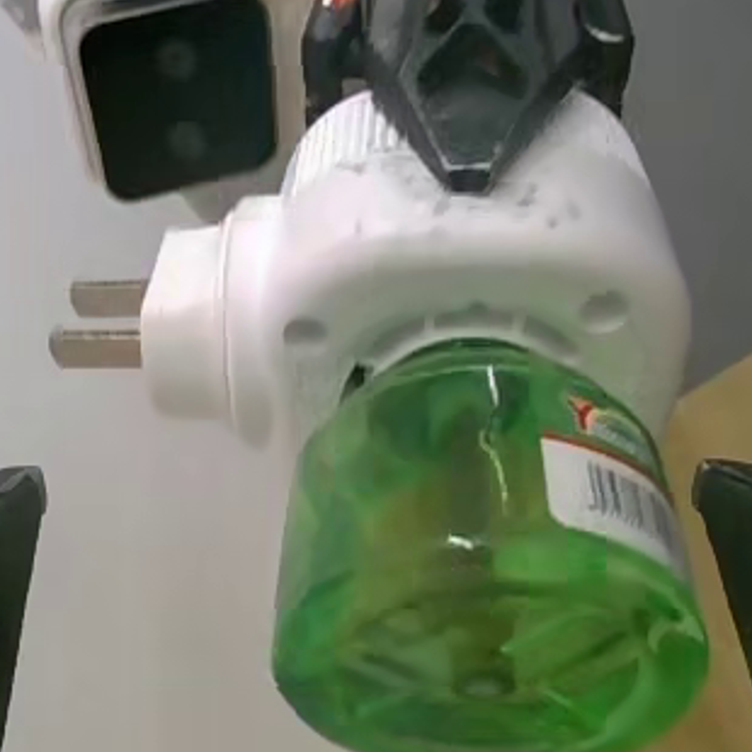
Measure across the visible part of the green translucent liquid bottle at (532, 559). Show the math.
True size: about 4.0 cm
Edges: (282, 559), (685, 559)
Size in the image = 685 - 282 = 403 px
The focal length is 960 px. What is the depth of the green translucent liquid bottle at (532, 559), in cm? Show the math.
Distance from the camera = focal length * true size / size in the image = 960 * 4.0 / 403 = 9.5 cm
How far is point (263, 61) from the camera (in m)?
0.20
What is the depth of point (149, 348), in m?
0.12
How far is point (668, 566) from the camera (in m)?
0.09
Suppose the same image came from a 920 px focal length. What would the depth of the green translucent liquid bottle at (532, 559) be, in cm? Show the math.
Distance from the camera = focal length * true size / size in the image = 920 * 4.0 / 403 = 9.1 cm
